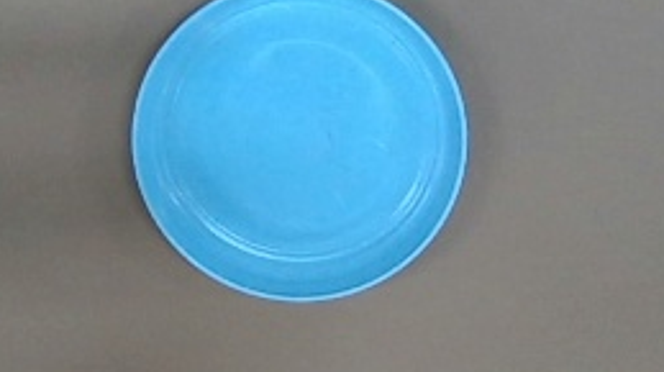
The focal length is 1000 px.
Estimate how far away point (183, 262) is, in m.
0.626
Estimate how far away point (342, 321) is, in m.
0.630
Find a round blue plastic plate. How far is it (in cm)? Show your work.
Pixel: (301, 126)
Endpoints: (134, 139), (465, 139)
Apparent size = 465 - 134 = 331 px
True size ≈ 19.5 cm
Depth = focal length * true size / apparent size = 1000 * 19.5 / 331 = 58.9 cm
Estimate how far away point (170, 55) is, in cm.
58.2
